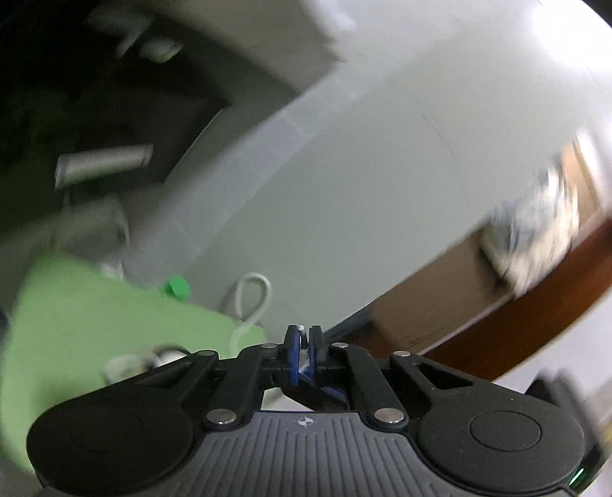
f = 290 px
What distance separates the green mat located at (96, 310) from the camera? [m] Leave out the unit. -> 0.317
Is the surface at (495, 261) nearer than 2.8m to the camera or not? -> yes
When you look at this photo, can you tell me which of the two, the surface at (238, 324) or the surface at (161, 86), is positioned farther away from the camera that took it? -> surface at (238, 324)
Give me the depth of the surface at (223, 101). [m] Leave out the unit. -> 0.381
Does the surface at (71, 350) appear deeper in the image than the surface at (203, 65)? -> no
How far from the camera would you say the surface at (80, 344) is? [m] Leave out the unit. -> 0.272
